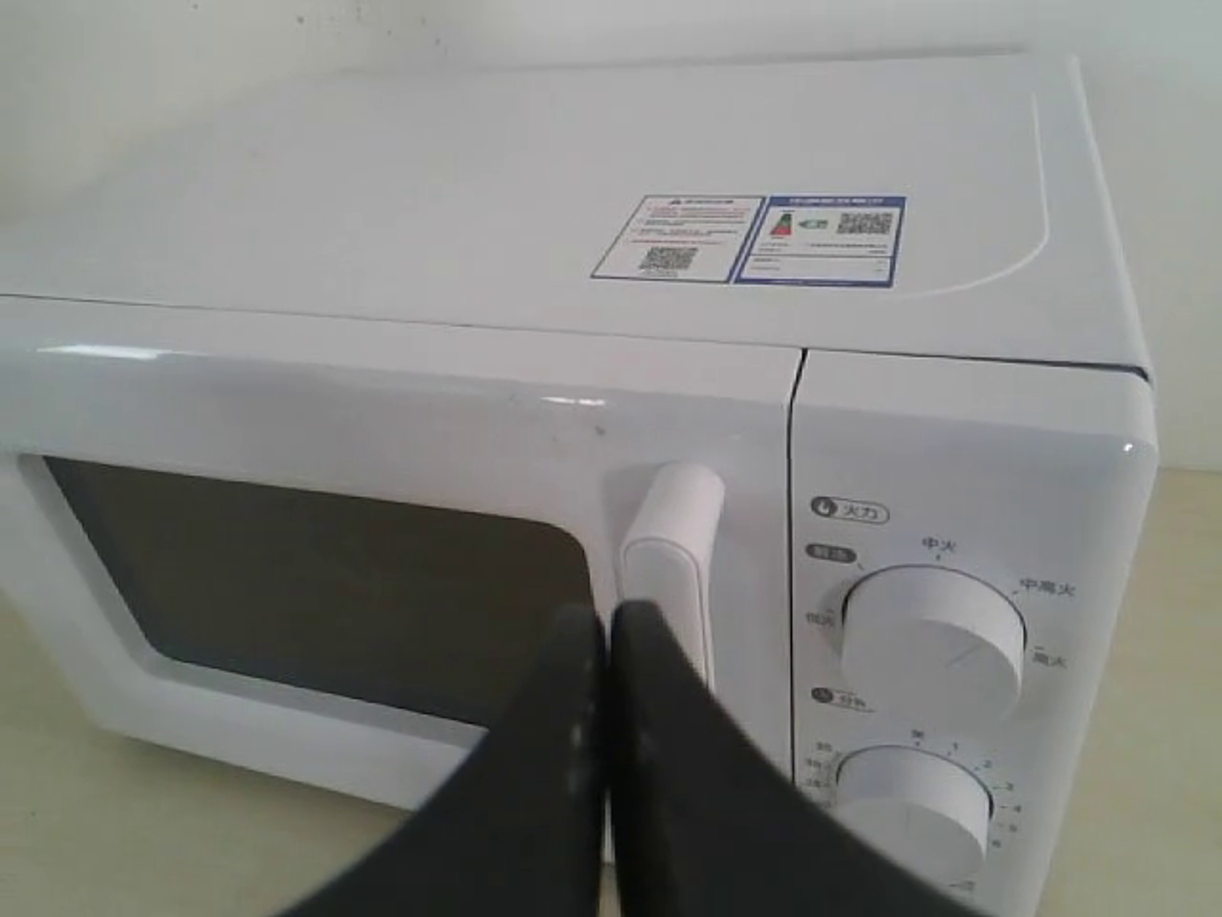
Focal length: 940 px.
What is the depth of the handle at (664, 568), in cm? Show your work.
Actual size ≈ 2.3 cm
Endpoints: (620, 565), (709, 572)
Apparent size = √((709 - 620)² + (572 - 565)²) = 89 px
Depth = focal length · actual size / apparent size = 940 · 2.3 / 89 = 24.3 cm
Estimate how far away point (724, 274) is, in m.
0.301
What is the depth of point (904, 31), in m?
0.482
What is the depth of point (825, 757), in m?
0.308
